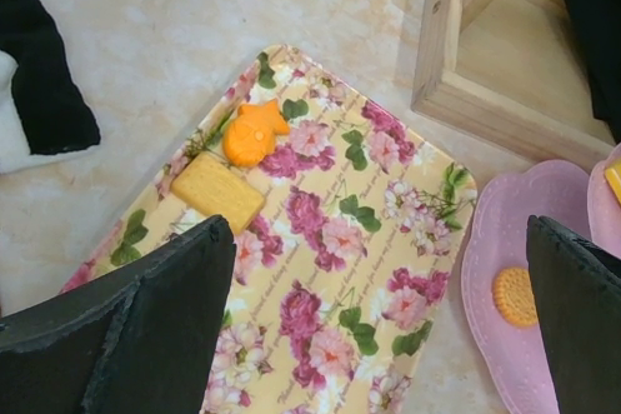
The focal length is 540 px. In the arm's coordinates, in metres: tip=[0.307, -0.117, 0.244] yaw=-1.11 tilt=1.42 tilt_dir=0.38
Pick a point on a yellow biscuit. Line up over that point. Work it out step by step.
Yellow biscuit: at (209, 186)
Spot straight below the gripper: (214, 362)
Gap right in the image ~ -0.022 m
Gap up in the image ~ 0.108 m
Image right, in the arm's axes = (cos(yaw), sin(yaw)) = (cos(-1.11), sin(-1.11)) = (0.445, -0.896)
Image up, in the arm's axes = (-sin(yaw), cos(yaw)) = (0.896, 0.445)
Move = gap right * image right + gap up * image up = -0.022 * (0.445, -0.896) + 0.108 * (0.896, 0.445) = (0.087, 0.068) m
Target = tip + move = (0.307, -0.117) + (0.087, 0.068) = (0.394, -0.049) m
Length of the move = sqrt(0.087**2 + 0.068**2) = 0.110 m
Lined up before the move (within 0.02 m)? 0.110 >= 0.02, so no
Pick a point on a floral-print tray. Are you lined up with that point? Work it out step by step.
Floral-print tray: at (349, 243)
Spot straight below the gripper: (214, 362)
Gap right in the image ~ 0.083 m
Gap up in the image ~ 0.089 m
Image right, in the arm's axes = (cos(yaw), sin(yaw)) = (cos(-1.11), sin(-1.11)) = (0.445, -0.896)
Image up, in the arm's axes = (-sin(yaw), cos(yaw)) = (0.896, 0.445)
Move = gap right * image right + gap up * image up = 0.083 * (0.445, -0.896) + 0.089 * (0.896, 0.445) = (0.117, -0.035) m
Target = tip + move = (0.307, -0.117) + (0.117, -0.035) = (0.424, -0.152) m
Length of the move = sqrt(0.117**2 + (-0.035)**2) = 0.122 m
Lined up (within 0.02 m)? 0.122 >= 0.02, so no
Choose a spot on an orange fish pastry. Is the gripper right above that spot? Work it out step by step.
Orange fish pastry: at (250, 139)
Spot straight below the gripper: (214, 362)
Gap right in the image ~ -0.001 m
Gap up in the image ~ 0.146 m
Image right, in the arm's axes = (cos(yaw), sin(yaw)) = (cos(-1.11), sin(-1.11)) = (0.445, -0.896)
Image up, in the arm's axes = (-sin(yaw), cos(yaw)) = (0.896, 0.445)
Move = gap right * image right + gap up * image up = -0.001 * (0.445, -0.896) + 0.146 * (0.896, 0.445) = (0.130, 0.066) m
Target = tip + move = (0.307, -0.117) + (0.130, 0.066) = (0.437, -0.051) m
Length of the move = sqrt(0.130**2 + 0.066**2) = 0.146 m
Lined up (within 0.02 m)? 0.146 >= 0.02, so no
